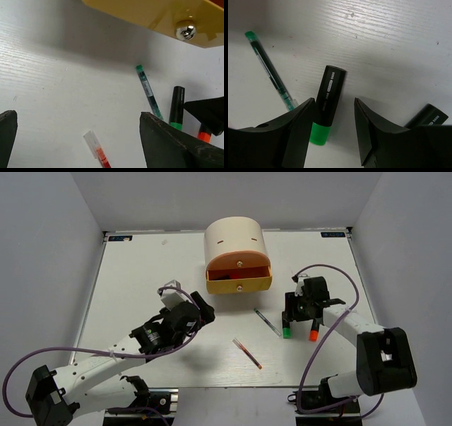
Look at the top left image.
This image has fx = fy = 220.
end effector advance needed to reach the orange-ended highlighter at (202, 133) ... 14.8 centimeters
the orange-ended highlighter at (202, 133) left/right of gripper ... right
